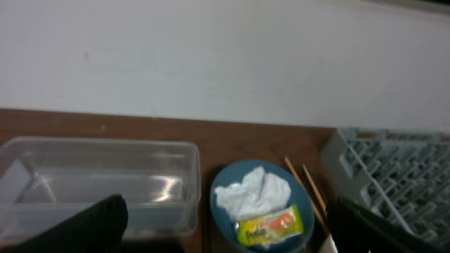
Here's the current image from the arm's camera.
(1) how far left-right is the light blue bowl at <232, 174> relative to the hand
Tell me briefly.
Solution: 12 millimeters right, roughly.
(2) Say the depth of the light blue bowl at <232, 174>. Tell me briefly.
Solution: Roughly 495 millimeters from the viewpoint.
